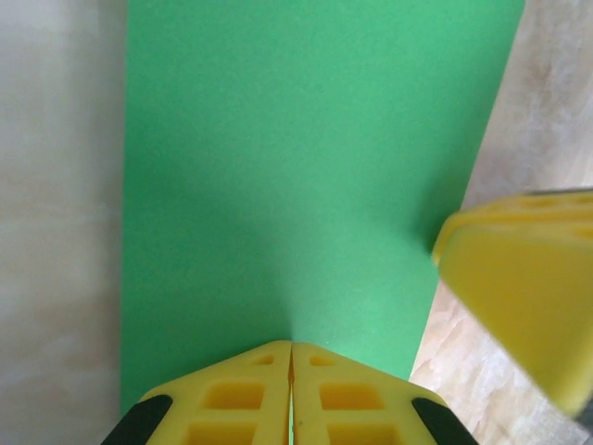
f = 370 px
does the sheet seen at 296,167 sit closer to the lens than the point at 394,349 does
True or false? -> True.
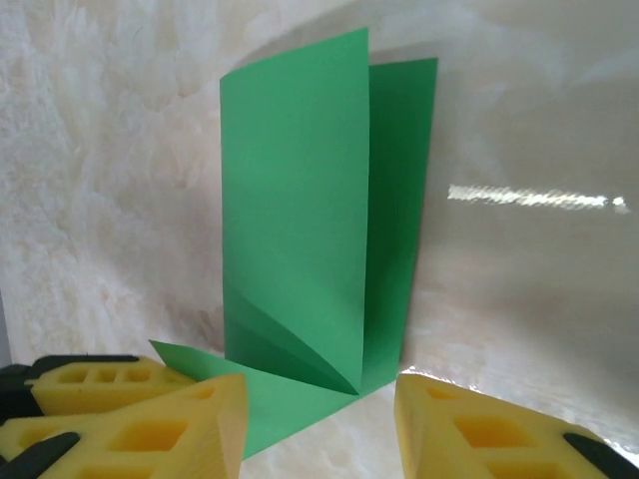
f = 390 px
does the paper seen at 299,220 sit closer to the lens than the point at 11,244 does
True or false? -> True.
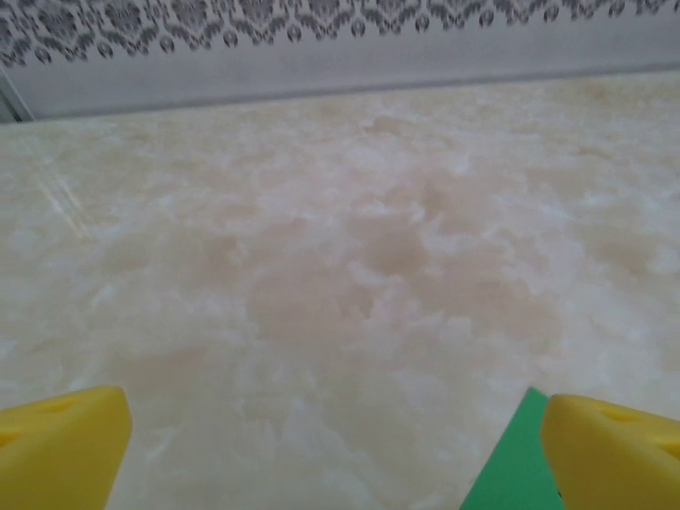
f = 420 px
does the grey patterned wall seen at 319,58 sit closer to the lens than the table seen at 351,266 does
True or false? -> False.
